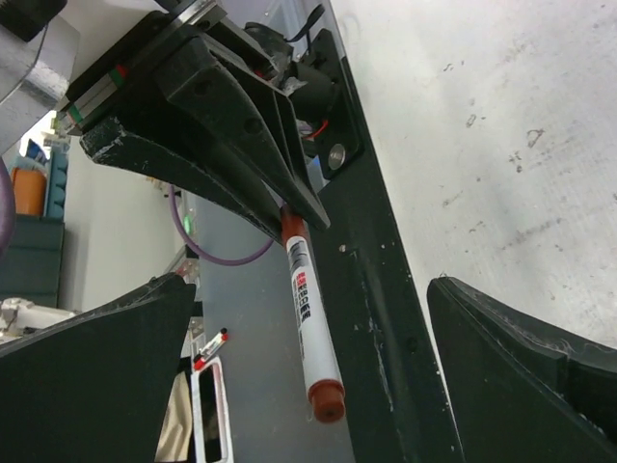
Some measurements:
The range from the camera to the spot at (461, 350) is 11.4 cm.
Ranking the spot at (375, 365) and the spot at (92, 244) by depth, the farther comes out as the spot at (92, 244).
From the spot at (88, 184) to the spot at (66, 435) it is 283.8 cm.
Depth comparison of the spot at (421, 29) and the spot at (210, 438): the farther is the spot at (210, 438).
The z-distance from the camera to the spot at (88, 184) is 257.5 cm.
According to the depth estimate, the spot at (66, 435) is 7.4 cm from the camera.
